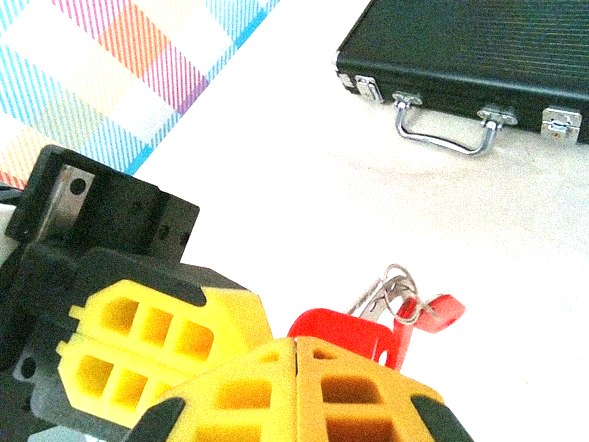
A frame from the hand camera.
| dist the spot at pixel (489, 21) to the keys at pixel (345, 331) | 360 mm |
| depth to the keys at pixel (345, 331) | 100 mm |
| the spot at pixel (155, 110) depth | 681 mm |
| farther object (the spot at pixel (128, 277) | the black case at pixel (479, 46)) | The black case at pixel (479, 46) |
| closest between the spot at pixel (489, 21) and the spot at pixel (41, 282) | The spot at pixel (41, 282) |
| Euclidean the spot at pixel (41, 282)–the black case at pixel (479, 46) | 375 mm |
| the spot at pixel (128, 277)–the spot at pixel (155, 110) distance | 653 mm |
